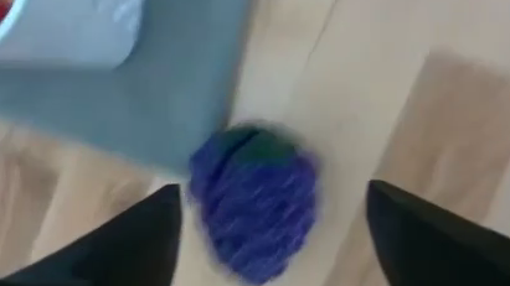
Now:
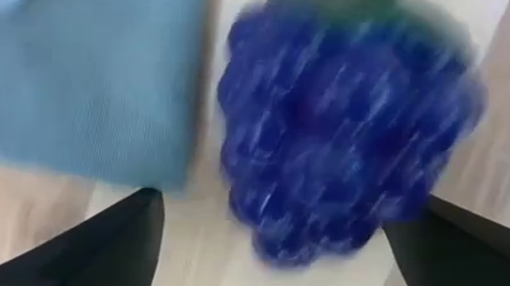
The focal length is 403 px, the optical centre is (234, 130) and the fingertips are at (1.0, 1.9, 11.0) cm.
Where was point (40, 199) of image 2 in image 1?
[118, 182]
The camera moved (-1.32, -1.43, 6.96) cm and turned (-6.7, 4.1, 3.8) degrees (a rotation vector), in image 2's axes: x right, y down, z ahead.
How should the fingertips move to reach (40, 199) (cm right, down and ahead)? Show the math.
In image 1: (118, 182)
Lens distortion: small
Without the rotation = (118, 182) rotated by (6.7, -4.1, -3.8) degrees = (90, 144)
Shift in y = 144 - 199 = -55 px
Pixels from centre = 144 - 130 = 14 px
Depth = (focal length × move down - pixels from centre × move ahead) / shift = (403 × (-1.43) - 14 × 6.96) / (-55) = (-576.29 - 97.44) / (-55) = -673.73 / (-55) = 12.2 cm
Right of the camera = (x - centre x) × depth / focal length = (40 - 234) × 12.2 / 403 = -5.9 cm
Down from the camera = (y - centre y) × depth / focal length = (199 - 130) × 12.2 / 403 = 2.1 cm
Offset = (right, down, depth) - fingertips = (-5.9, 2.1, 12.2) - (1.0, 1.9, 11.0) = (-6.9, 0.2, 1.2) cm
Between the fingers? no
